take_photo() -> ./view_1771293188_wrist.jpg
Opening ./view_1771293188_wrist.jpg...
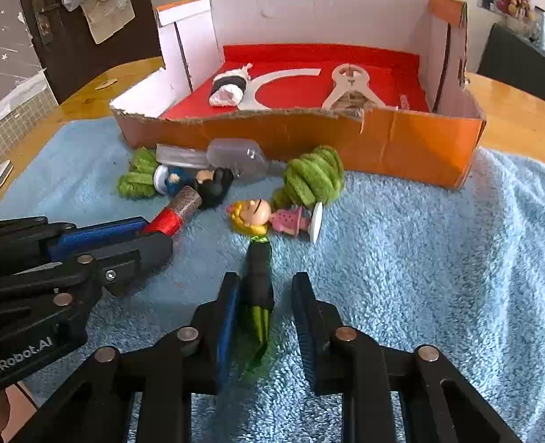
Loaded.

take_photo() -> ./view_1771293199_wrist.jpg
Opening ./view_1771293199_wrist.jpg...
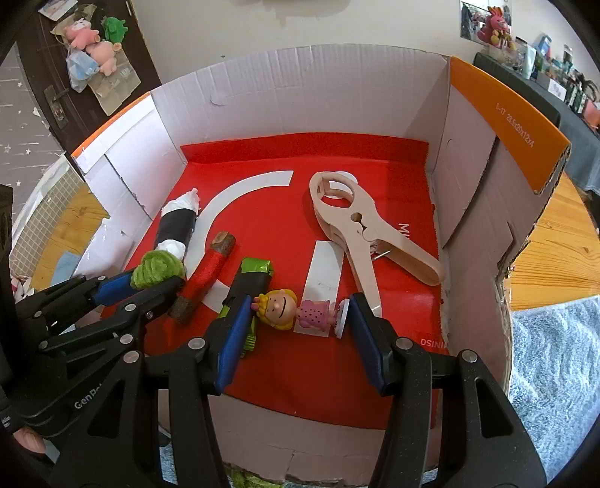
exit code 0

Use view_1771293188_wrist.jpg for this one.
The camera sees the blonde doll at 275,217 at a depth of 5.5 inches.
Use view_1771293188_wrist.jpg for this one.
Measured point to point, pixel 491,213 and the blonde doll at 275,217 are 5.2 inches apart.
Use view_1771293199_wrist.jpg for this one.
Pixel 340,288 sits 5.3 inches from the camera.
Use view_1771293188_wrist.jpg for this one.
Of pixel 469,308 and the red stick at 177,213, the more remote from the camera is the red stick at 177,213.
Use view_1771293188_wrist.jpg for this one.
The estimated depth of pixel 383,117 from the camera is 4.7 inches.
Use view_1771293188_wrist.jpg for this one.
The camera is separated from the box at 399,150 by 5.4 inches.
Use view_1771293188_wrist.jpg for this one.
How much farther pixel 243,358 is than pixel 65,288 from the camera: 1.2 inches.
